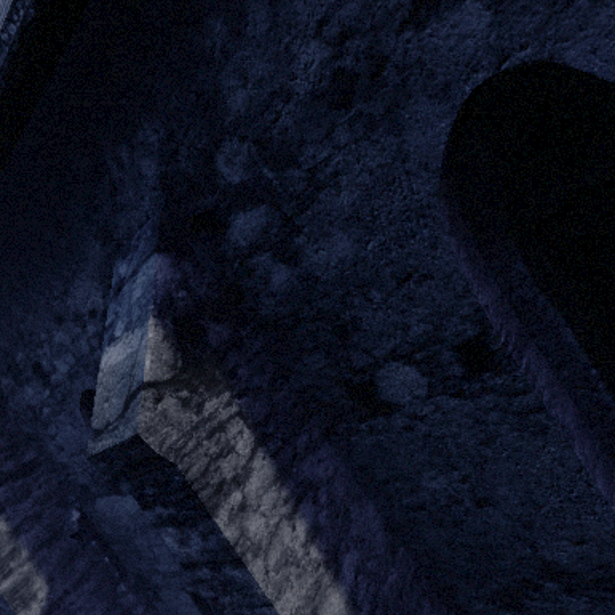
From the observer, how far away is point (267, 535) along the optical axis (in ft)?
9.50

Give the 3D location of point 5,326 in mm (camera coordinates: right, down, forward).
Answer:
(-3162, 202, 5053)

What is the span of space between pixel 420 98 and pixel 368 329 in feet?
4.11

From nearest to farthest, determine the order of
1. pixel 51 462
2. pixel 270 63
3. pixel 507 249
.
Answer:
pixel 270 63 → pixel 507 249 → pixel 51 462

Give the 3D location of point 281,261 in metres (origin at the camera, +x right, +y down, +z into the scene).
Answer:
(-0.16, -0.28, 3.09)

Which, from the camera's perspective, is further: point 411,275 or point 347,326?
point 347,326

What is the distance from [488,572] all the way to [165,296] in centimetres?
272

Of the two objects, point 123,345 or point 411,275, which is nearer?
point 411,275

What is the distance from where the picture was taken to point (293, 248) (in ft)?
9.90

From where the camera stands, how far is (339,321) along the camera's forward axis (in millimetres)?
3087

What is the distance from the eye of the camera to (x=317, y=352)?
3264 mm

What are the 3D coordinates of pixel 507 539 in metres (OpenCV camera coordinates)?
(1.20, 1.41, 3.20)

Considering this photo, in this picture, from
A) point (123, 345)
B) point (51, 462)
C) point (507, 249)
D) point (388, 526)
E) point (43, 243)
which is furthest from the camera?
point (51, 462)

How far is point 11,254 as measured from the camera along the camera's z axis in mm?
4432

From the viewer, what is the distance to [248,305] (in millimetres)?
3368

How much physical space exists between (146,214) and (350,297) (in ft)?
5.08

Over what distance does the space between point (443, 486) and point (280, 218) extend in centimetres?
194

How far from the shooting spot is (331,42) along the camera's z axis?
96.1 inches

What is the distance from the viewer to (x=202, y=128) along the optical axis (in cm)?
295

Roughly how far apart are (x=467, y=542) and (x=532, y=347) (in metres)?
1.37

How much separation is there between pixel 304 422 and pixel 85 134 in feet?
8.09

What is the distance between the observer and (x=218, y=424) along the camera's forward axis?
9.75 feet

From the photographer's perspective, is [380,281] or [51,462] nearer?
[380,281]
